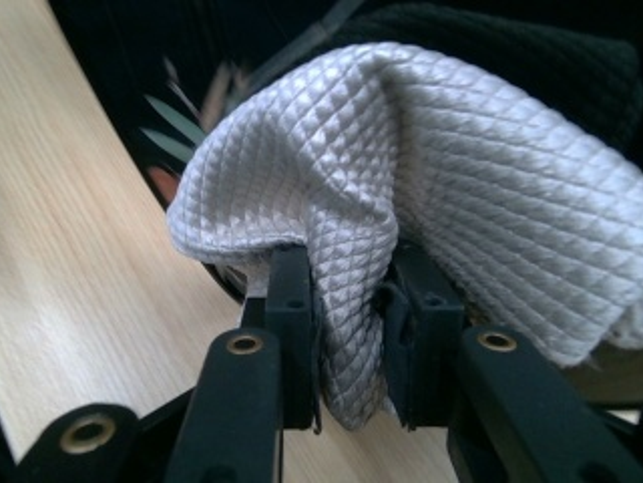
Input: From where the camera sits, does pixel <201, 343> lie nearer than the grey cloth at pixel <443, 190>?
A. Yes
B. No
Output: B
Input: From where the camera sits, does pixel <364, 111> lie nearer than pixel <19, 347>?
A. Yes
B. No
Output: A
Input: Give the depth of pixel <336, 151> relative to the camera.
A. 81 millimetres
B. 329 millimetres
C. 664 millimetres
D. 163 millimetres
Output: A
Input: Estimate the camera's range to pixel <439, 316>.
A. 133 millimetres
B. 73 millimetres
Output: B
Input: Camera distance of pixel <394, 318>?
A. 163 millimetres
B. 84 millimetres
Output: B
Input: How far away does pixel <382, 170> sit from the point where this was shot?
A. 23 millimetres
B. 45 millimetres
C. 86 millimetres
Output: C
